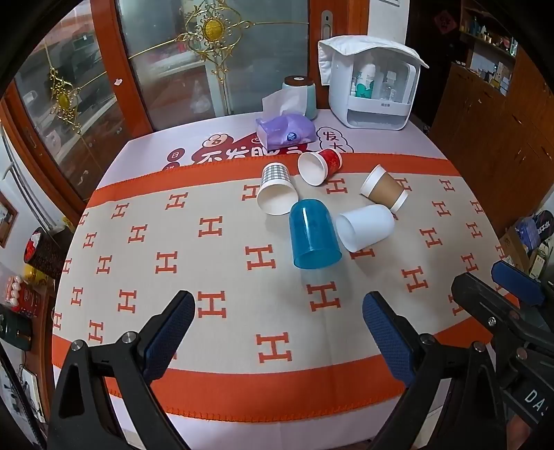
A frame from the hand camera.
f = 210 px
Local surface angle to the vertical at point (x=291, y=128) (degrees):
41
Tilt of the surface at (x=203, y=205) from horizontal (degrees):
0
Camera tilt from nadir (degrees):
35
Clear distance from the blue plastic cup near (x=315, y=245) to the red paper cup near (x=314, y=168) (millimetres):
90
